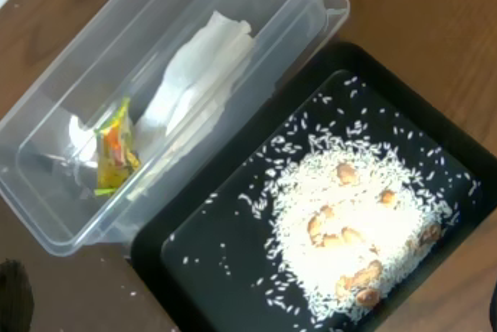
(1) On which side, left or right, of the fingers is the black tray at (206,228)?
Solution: left
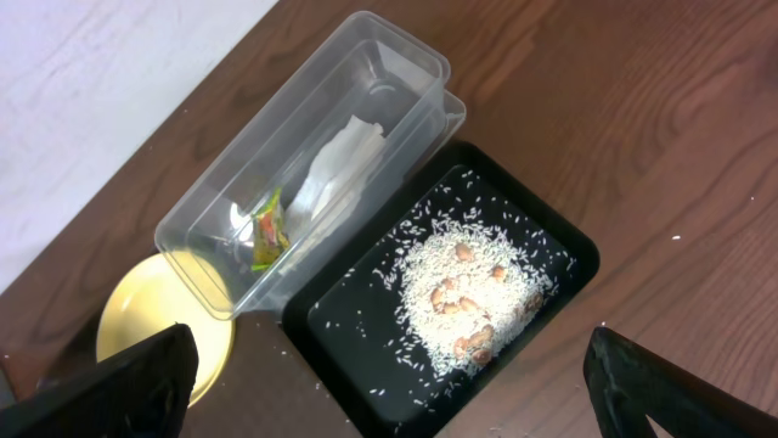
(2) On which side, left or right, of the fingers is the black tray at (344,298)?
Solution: left
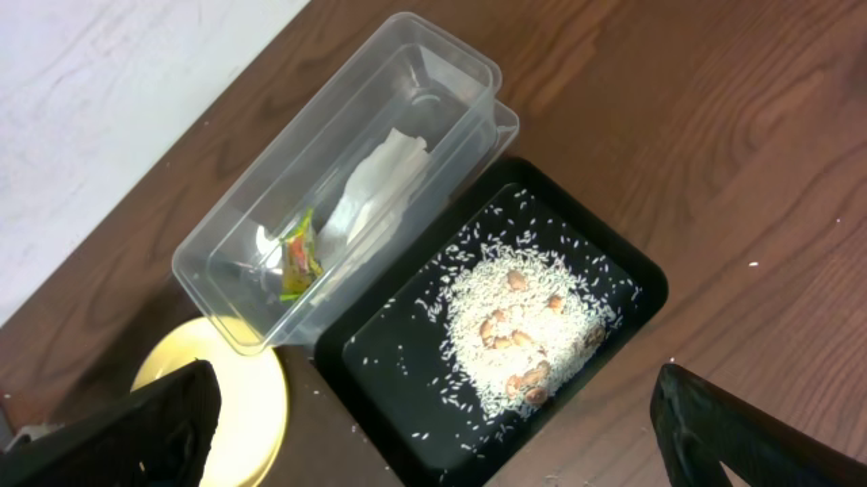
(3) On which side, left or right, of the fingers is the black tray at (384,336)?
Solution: left
